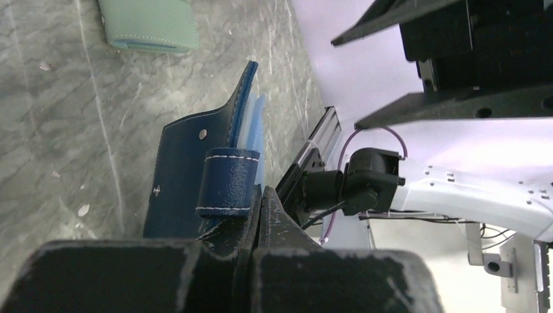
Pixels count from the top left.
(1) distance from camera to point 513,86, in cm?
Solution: It's roughly 17.9 cm from the lens.
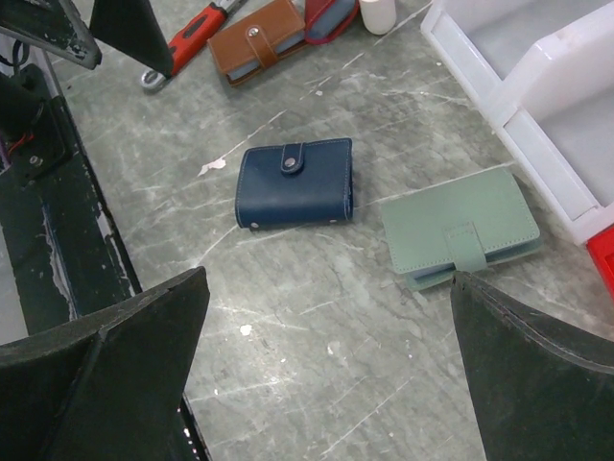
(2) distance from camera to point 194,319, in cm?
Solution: It's roughly 14.1 cm from the lens.
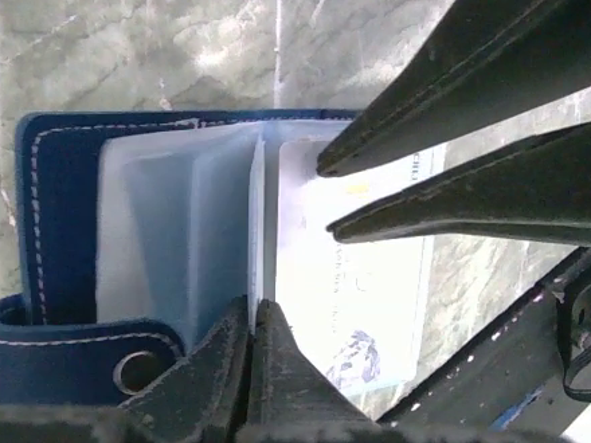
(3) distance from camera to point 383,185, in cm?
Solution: It's roughly 17.0 cm from the lens.
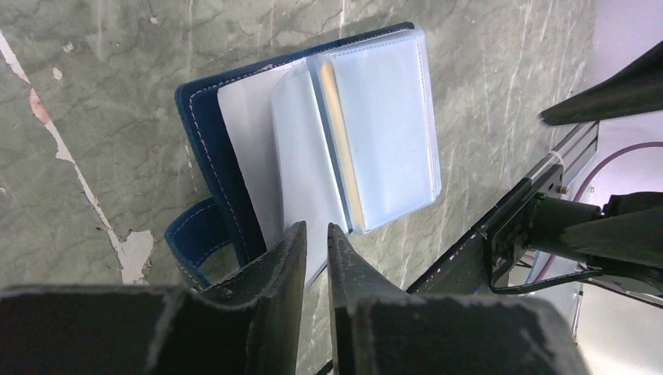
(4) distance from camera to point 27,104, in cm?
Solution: It's roughly 10.3 cm from the lens.
